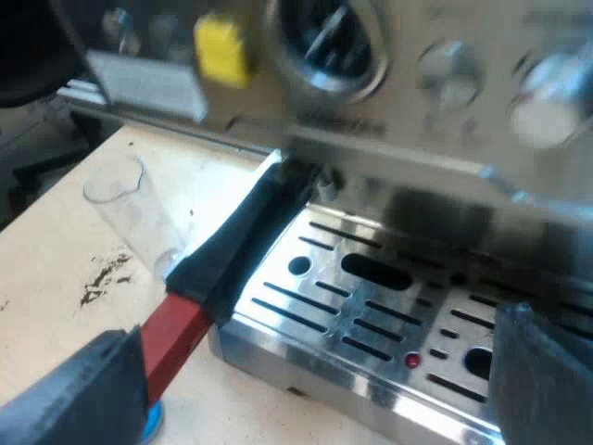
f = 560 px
Operator: Depth of the round dial near (x=329, y=43) from the viewer (meters)? Leave out the unit.
Robot: 0.190
Operator: Give an estimate of the distance between point (x=306, y=286) and the drip tray near (x=371, y=315). [meters] Leave out the unit.
Robot: 0.055
Operator: Along the viewing direction, how far away is the pale table near (x=56, y=278) (meters)? Leave out the unit.
Robot: 0.562
Operator: Depth estimate for the yellow tag near (x=222, y=46), please. [meters] Leave out the unit.
Robot: 0.205
Operator: camera to the drip tray near (x=371, y=315) distance pls
[meters] Leave out the unit.
Robot: 0.377
Operator: What margin of depth does point (x=367, y=209) have over point (x=523, y=146) (meters)? Leave out the unit.
Robot: 0.258
Operator: How far is the pale table near (x=56, y=278) from point (x=283, y=75) (meters)? Leave out the unit.
Robot: 0.439
Operator: Compute the depth of point (x=16, y=310) in camera coordinates. [meters] Leave out the unit.
Robot: 0.545
